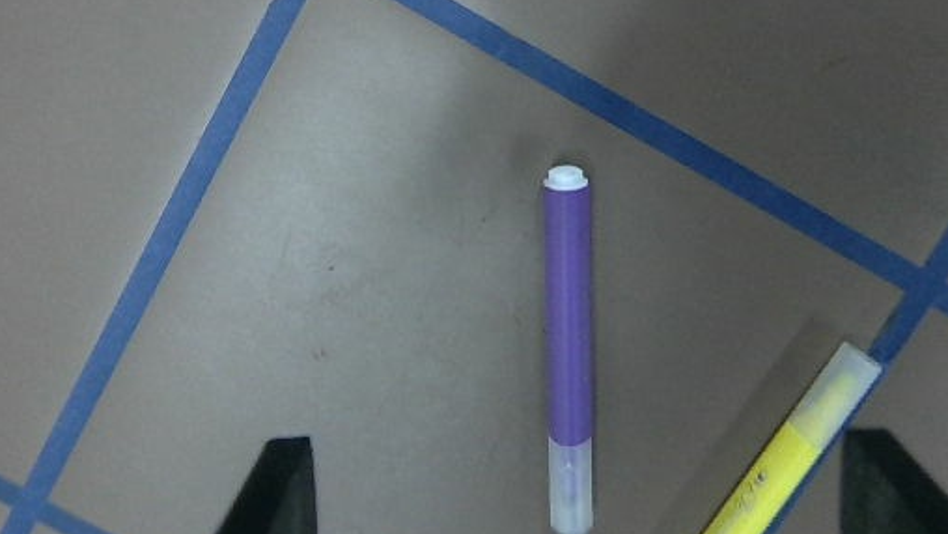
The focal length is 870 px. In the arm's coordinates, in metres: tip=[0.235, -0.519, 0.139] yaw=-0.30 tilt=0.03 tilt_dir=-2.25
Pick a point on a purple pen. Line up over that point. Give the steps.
Purple pen: pixel (568, 195)
Where the gripper would land: (548, 252)
Error right in the picture ≈ 0.007 m
Error up in the picture ≈ 0.021 m
Picture right, in the arm's axes = (cos(yaw), sin(yaw)) = (cos(-0.30), sin(-0.30)) = (0.955, -0.296)
Picture up, in the arm's axes = (-sin(yaw), cos(yaw)) = (0.296, 0.955)
Move = error right · picture right + error up · picture up = 0.007 · (0.955, -0.296) + 0.021 · (0.296, 0.955) = (0.013, 0.018) m
New position = tip + move = (0.235, -0.519) + (0.013, 0.018) = (0.248, -0.501) m
Length of the move = √(0.013² + 0.018²) = 0.022 m
Lined up before the move (within 0.02 m)? 0.022 ≥ 0.02, so no
